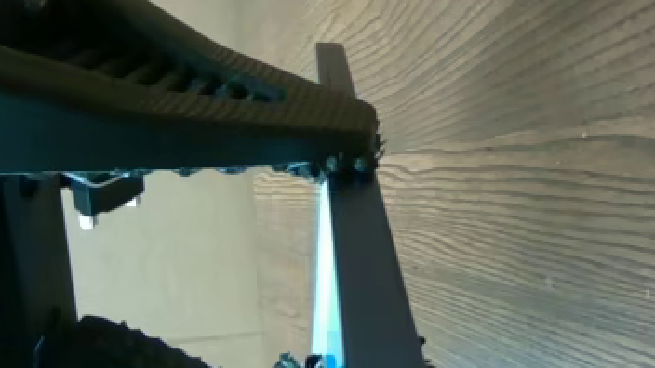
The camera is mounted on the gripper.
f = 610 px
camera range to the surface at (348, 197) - 9.5cm
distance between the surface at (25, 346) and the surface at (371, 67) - 32.8cm
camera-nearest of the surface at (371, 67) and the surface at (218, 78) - the surface at (218, 78)
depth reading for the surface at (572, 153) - 24.1cm
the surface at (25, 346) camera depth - 14.4cm
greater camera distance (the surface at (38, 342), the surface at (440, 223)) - the surface at (440, 223)
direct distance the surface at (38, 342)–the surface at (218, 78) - 9.0cm
